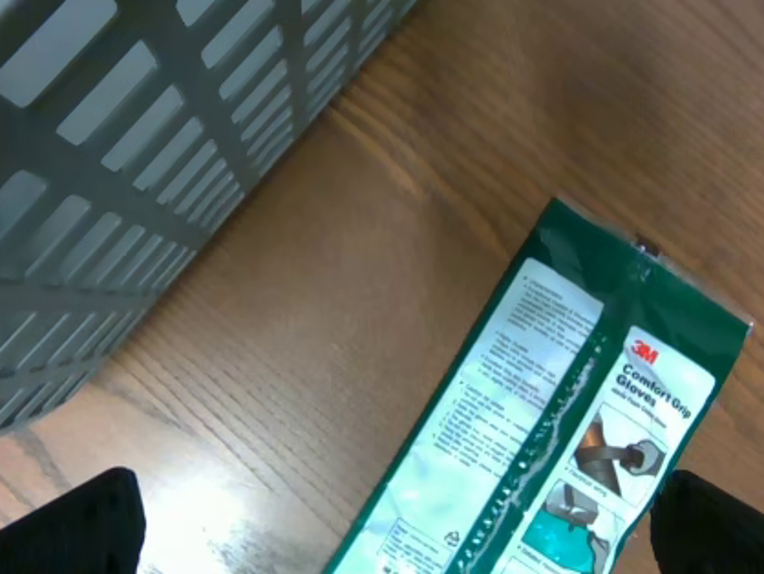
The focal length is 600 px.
Distance from the claw tips to the grey basket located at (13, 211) is estimated at 10.0 cm.
